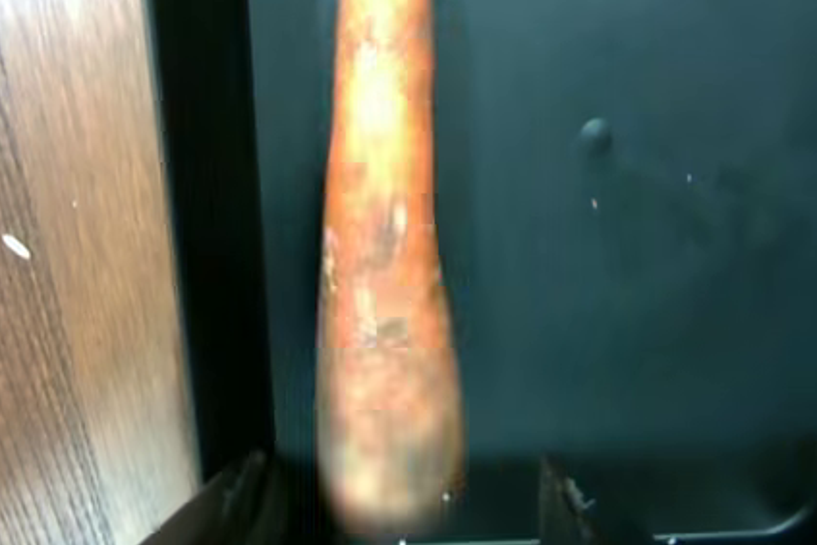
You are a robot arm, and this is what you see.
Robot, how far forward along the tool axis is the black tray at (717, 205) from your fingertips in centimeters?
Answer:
8.3 centimeters.
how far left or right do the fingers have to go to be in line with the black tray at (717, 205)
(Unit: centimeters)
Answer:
8.1 centimeters to the right.
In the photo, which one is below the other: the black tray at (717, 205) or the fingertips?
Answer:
The fingertips.
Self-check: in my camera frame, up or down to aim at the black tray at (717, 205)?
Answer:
Up.
